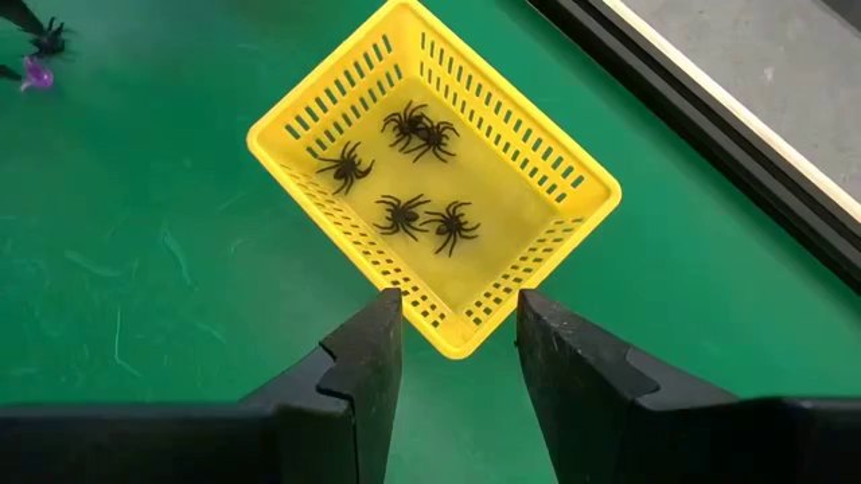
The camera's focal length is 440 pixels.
| fingertip move to the tiny purple plastic witch hat (L/R, U/D, F/B) (cm; use signs: + is right and down and forward) | -26.9, -5.6, 21.2 |
| jaw tip to the small black plastic spider at <401, 215> distance (cm) | 15.7 |
| the yellow basket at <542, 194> separation from fingertips (cm) | 16.3 |
